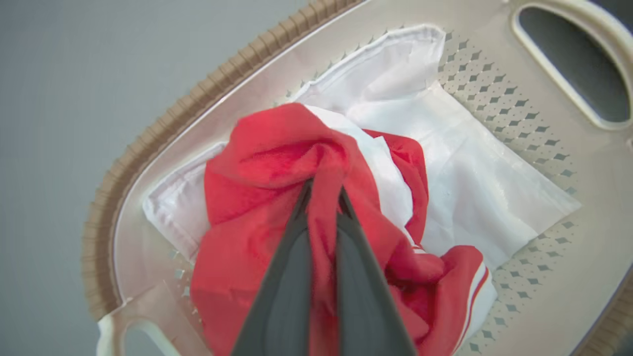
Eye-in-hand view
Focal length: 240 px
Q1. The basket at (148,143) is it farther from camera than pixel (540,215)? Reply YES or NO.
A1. NO

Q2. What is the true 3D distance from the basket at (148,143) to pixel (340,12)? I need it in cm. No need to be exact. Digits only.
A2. 16

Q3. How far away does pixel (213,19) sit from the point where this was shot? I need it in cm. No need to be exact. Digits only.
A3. 29

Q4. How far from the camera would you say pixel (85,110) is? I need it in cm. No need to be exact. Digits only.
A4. 28

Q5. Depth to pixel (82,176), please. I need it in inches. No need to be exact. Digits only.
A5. 11

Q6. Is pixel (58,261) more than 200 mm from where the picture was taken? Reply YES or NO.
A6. YES

